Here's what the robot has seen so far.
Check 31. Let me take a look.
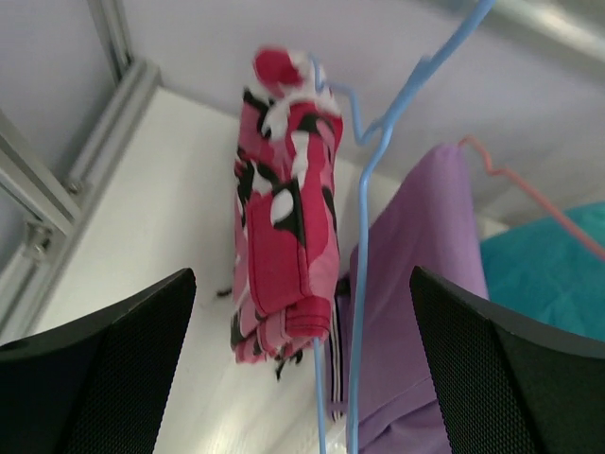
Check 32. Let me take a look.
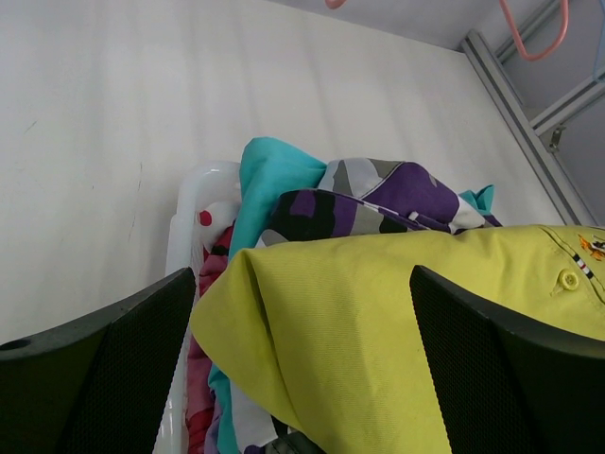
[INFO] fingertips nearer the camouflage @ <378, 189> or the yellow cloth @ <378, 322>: the yellow cloth
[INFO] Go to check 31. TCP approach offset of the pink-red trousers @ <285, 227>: 104 mm
